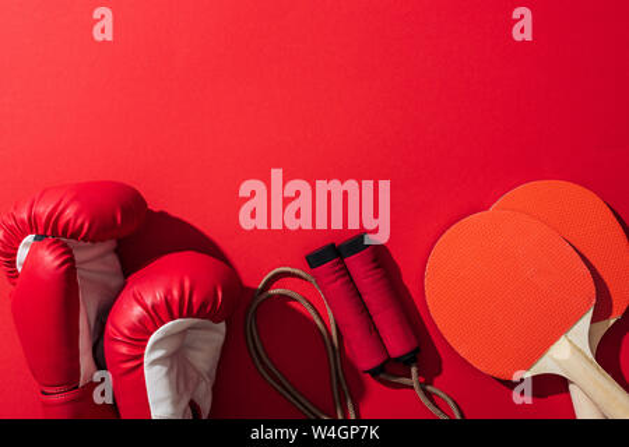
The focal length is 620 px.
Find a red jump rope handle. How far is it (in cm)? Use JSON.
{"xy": [348, 310], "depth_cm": 66.0}
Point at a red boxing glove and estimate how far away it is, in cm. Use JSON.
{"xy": [169, 335], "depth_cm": 57.5}
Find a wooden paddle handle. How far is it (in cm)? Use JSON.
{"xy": [583, 404], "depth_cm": 64.0}
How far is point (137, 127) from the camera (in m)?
0.675
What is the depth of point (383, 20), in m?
0.673
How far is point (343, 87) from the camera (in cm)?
67.7
